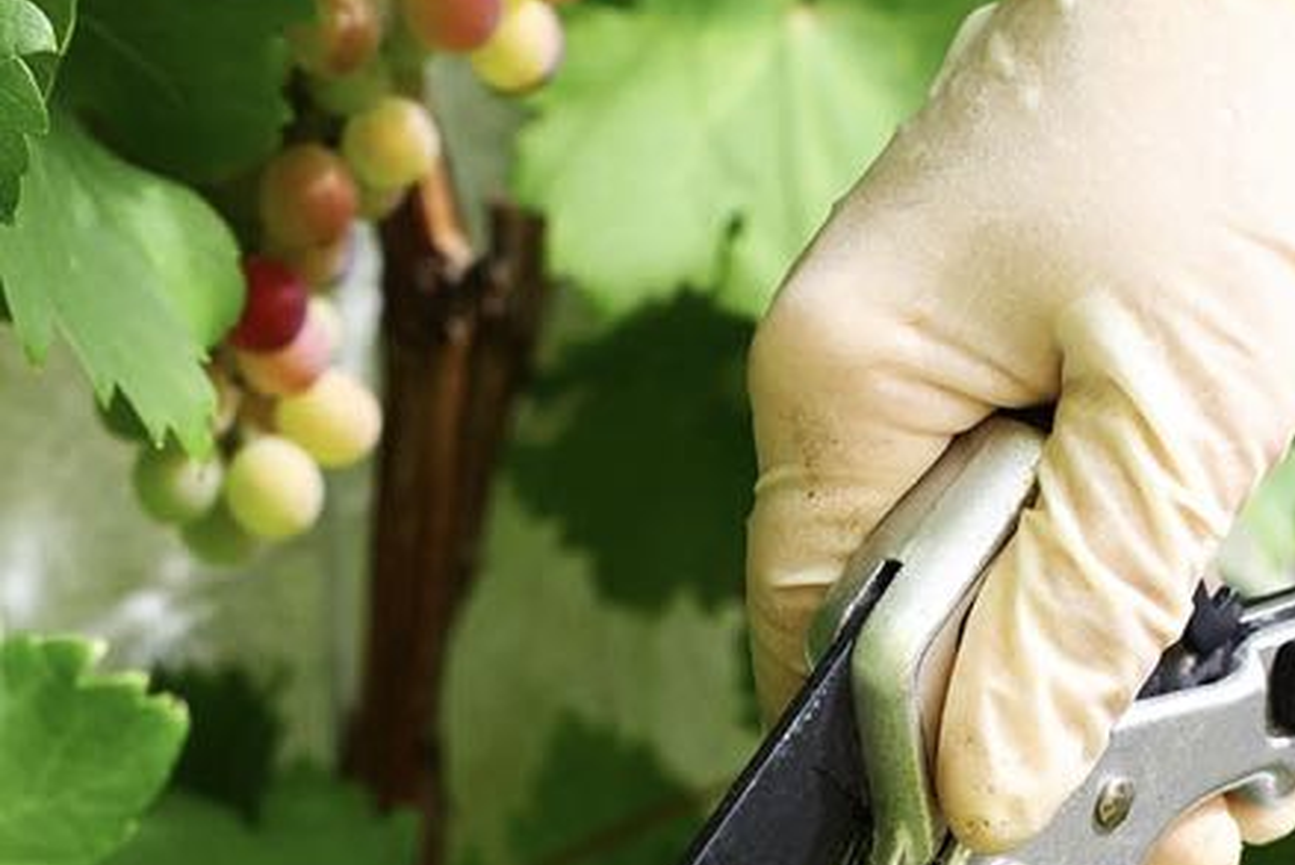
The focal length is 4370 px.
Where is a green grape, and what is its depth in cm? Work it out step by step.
Position in the image: (331, 420)
Endpoints: (272, 414), (382, 423)
Apparent size = sqrt((382 - 272)^2 + (423 - 414)^2) = 110 px
Actual size ≈ 2.0 cm
Depth = focal length * actual size / apparent size = 4370 * 2.0 / 110 = 79.5 cm
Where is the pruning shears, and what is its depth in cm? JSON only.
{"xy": [1207, 724], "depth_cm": 69.7}
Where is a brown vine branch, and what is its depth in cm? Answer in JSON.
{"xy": [438, 476], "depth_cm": 95.6}
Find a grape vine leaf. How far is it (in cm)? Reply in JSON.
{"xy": [765, 51], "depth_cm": 94.2}
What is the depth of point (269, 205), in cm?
78.4
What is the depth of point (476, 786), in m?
1.131
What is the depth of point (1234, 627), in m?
0.707
